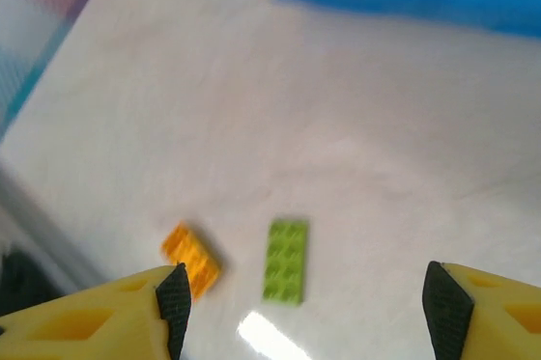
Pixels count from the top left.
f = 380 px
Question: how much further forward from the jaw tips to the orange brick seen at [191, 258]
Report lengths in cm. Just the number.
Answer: 17.8

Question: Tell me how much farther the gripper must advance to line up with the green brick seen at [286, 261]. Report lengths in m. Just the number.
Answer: 0.158

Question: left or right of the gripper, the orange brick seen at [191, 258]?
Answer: left

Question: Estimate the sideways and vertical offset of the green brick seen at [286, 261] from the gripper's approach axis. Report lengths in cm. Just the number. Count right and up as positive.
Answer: -1.3, -14.4

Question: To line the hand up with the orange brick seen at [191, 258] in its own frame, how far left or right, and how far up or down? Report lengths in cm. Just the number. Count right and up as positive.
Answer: -9.5, -16.0

